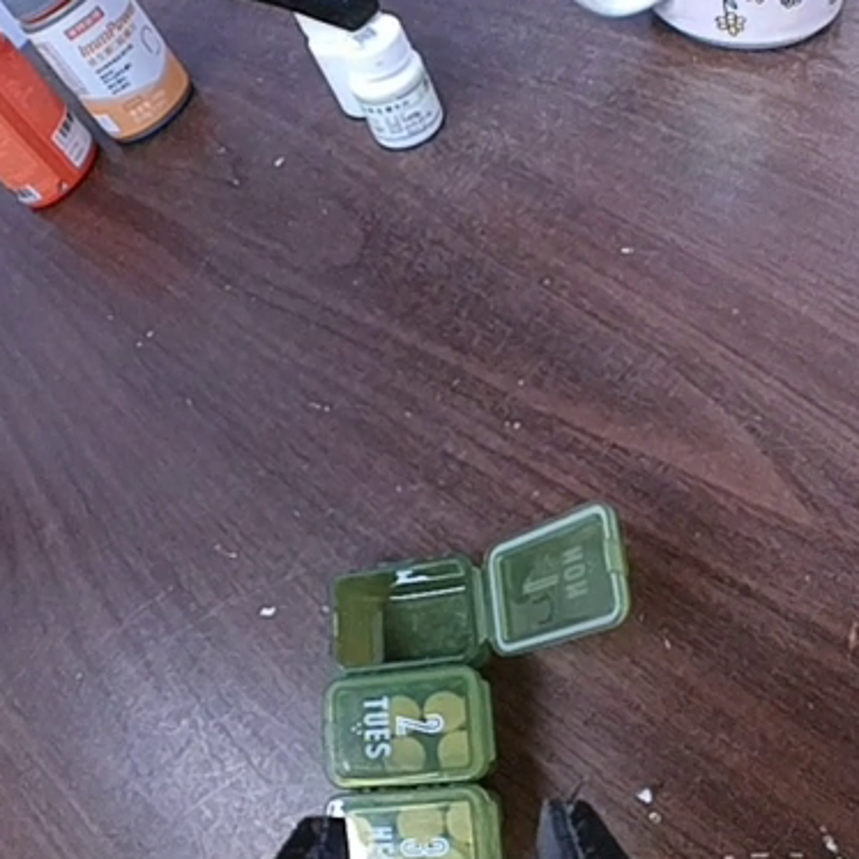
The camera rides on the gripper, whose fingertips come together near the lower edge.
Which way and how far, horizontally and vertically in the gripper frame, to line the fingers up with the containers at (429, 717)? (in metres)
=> The alignment correction needed for the containers at (429, 717) in the gripper's frame is 0.001 m left and 0.047 m down.
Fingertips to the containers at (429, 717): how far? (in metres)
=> The fingertips are 0.085 m from the containers at (429, 717).
